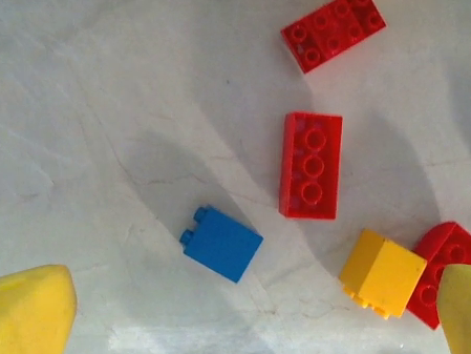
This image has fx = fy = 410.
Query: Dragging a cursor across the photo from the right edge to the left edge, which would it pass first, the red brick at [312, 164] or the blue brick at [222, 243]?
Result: the red brick
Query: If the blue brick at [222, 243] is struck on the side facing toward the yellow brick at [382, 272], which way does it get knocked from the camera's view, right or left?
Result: left
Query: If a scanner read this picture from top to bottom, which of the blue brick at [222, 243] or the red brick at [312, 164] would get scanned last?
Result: the blue brick
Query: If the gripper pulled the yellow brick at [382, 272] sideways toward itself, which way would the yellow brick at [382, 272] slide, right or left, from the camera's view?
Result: left
